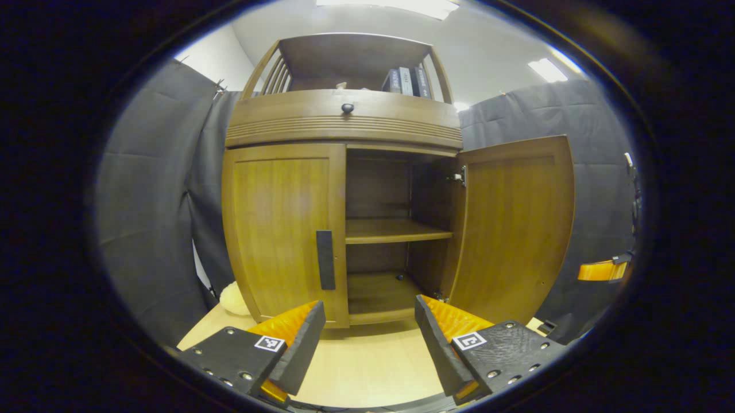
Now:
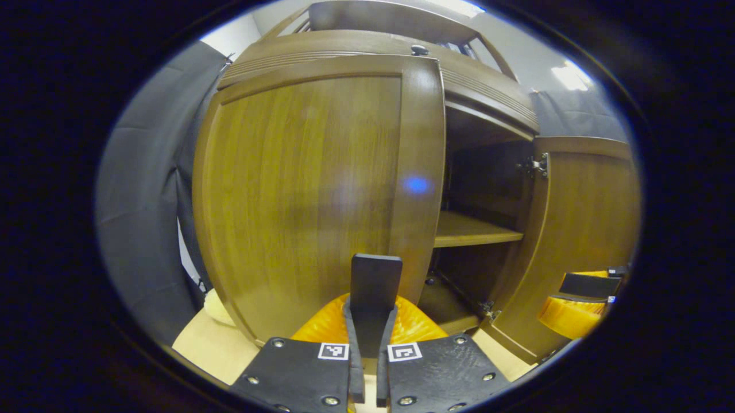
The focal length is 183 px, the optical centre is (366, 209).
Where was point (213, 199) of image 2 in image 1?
[251, 203]
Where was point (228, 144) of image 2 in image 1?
[258, 179]
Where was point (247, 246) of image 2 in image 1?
[268, 222]
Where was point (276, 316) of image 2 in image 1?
[279, 263]
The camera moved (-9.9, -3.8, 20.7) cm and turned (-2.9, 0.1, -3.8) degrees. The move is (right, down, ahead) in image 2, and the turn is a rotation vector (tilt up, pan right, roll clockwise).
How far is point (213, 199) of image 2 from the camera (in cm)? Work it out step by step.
Same point in image 1: (251, 203)
Lens distortion: too large to triangulate
Depth ≈ 12.9 cm
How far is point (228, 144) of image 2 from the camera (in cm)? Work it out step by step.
Same point in image 1: (258, 179)
Lens distortion: too large to triangulate
Depth ≈ 12.2 cm
